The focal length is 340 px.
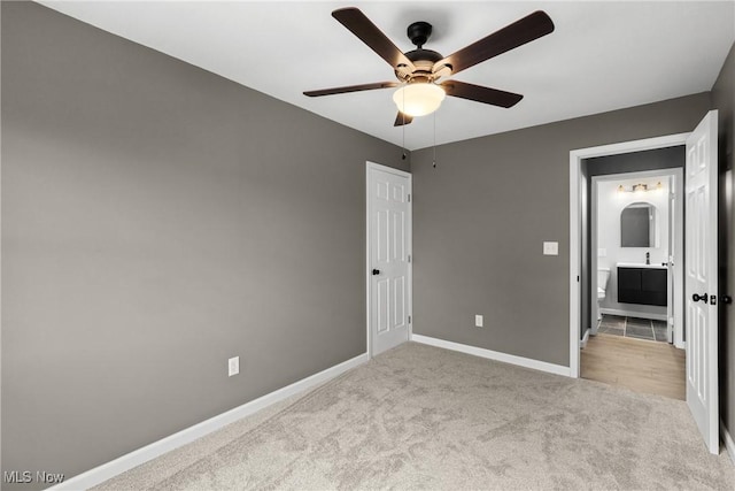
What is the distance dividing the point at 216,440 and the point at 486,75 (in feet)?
9.96

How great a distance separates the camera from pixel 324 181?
3.18 meters

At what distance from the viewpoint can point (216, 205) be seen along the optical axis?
2.36 metres

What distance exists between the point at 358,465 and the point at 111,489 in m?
1.31

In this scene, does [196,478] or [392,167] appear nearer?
[196,478]

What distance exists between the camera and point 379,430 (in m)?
2.30

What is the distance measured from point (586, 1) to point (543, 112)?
1.52 m

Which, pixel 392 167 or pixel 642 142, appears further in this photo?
pixel 392 167

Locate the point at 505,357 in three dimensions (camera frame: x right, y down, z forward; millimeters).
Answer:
(1477, 1189, 3627)

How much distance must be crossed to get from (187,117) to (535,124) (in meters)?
3.09

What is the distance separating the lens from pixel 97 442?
6.02 feet

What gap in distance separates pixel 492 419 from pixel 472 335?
57.7 inches

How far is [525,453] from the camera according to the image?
206cm

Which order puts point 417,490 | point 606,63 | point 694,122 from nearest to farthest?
point 417,490, point 606,63, point 694,122

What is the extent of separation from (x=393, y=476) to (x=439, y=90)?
2.08 m

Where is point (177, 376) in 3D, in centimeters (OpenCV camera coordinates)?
(-121, 83, 216)

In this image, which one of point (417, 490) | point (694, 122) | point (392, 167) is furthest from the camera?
point (392, 167)

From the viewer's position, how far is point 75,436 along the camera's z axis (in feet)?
5.78

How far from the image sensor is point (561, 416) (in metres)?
2.49

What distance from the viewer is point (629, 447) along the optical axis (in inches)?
83.5

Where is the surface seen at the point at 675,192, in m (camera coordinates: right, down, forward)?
(3.65, -0.63, 4.03)

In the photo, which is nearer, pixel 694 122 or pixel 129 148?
pixel 129 148

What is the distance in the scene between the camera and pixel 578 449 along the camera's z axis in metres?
2.10
